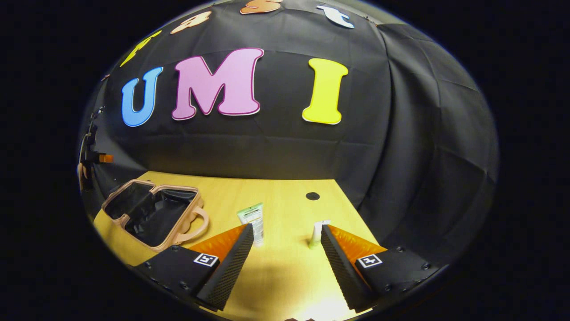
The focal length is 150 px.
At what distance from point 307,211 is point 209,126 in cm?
50.2

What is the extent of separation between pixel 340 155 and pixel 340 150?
27 mm

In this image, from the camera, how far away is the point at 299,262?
25.9 centimetres

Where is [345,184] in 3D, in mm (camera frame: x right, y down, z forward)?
(313, 122, 695)

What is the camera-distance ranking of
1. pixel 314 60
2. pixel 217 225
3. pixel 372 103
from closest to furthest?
pixel 217 225, pixel 314 60, pixel 372 103

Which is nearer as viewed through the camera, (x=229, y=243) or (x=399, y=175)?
(x=229, y=243)

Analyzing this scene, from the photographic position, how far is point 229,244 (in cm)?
9.3

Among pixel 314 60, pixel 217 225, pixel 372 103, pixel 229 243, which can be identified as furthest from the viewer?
pixel 372 103

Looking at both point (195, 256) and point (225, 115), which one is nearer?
point (195, 256)

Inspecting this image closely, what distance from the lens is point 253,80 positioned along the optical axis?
411 mm

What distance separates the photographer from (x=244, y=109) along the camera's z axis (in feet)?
1.506

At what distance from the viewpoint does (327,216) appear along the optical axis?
1.403ft

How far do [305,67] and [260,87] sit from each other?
188mm

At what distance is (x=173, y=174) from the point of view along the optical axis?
592mm

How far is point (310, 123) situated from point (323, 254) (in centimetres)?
49.5

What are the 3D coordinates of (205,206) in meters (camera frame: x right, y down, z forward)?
(-0.286, 0.170, 0.434)

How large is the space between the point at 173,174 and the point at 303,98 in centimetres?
75.5

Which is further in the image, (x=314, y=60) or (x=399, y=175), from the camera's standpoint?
(x=399, y=175)

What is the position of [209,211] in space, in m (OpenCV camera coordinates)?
(-0.261, 0.181, 0.414)

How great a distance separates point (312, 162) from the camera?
61.0cm

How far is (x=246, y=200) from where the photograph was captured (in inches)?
19.41

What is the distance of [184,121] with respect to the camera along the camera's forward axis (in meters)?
0.437

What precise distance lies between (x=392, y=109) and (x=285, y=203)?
712 millimetres
